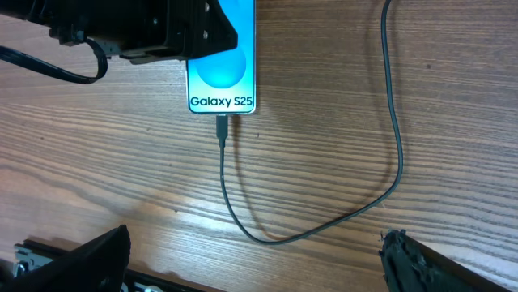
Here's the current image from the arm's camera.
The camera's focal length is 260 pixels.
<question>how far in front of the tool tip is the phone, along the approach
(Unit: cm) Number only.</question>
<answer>20.7</answer>
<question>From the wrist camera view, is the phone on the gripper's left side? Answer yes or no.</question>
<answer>Yes.</answer>
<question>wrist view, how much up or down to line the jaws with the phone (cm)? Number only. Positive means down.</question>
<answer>-2.6</answer>
